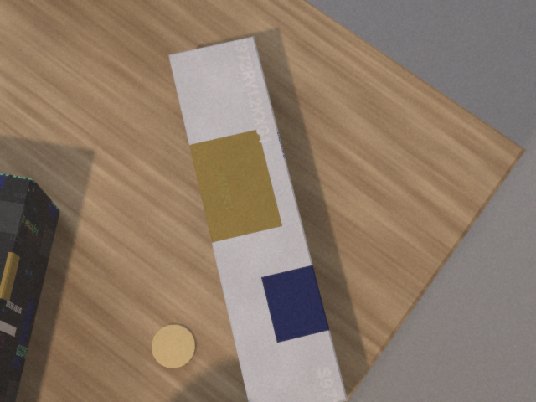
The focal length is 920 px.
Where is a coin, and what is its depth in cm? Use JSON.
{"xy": [173, 346], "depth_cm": 45.6}
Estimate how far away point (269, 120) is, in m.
0.449
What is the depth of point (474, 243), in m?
1.281
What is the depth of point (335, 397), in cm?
41.5
